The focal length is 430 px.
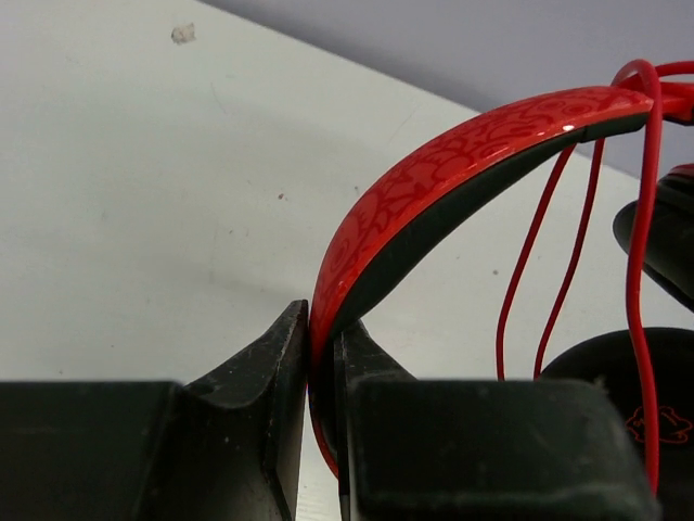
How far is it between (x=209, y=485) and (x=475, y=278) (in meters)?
0.513

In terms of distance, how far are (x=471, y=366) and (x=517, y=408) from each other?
49.7cm

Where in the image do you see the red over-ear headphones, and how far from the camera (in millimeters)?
[455,161], 92 millimeters

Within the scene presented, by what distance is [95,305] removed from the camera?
40.3cm

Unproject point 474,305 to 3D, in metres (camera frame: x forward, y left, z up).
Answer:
(0.515, -0.164, -0.050)

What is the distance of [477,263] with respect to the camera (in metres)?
0.528

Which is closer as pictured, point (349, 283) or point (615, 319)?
point (349, 283)

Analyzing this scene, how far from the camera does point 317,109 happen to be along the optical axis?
0.508m

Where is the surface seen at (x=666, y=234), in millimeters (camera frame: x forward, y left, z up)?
(122, -95, 9)

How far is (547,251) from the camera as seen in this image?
561 mm

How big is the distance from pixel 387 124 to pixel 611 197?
35.3cm

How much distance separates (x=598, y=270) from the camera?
1.902ft

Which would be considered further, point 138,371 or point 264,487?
point 138,371

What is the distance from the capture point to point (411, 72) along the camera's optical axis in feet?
1.792

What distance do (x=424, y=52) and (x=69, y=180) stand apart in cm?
41.8

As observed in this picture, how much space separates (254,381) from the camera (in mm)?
74

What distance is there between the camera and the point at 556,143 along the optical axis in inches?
3.56

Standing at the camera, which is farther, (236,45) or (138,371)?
(236,45)
